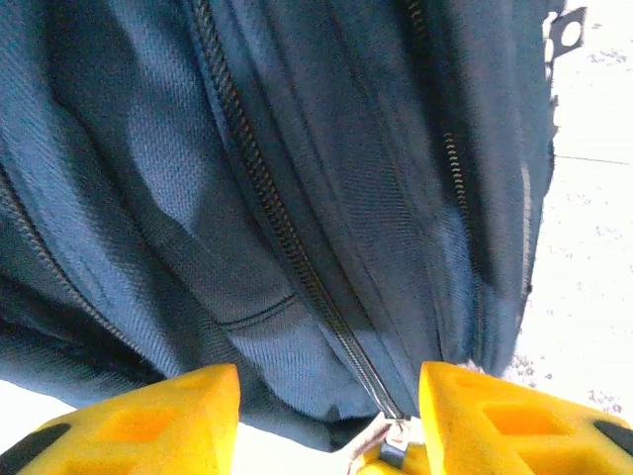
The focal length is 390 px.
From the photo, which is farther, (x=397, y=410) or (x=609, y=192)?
(x=609, y=192)

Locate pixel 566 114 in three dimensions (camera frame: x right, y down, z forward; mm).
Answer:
(445, -218, 678)

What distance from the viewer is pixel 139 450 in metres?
0.058

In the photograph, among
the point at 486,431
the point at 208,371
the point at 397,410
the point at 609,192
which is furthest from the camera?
the point at 609,192

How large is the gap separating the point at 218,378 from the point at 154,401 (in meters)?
0.014

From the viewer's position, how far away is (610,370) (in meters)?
0.648

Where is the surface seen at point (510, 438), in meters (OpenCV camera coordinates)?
(0.030, 0.031, 0.059)

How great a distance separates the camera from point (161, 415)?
7.0 cm

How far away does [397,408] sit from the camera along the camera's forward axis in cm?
13.3

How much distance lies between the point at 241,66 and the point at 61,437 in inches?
2.82

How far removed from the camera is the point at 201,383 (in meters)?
0.079

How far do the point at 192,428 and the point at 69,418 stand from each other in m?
0.022

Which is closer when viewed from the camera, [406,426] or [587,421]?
[587,421]

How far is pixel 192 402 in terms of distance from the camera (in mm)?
71

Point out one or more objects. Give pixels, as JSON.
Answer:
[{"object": "backpack", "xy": [247, 198]}]

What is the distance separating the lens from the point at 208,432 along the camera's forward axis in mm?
73

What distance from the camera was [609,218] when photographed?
2.282 ft
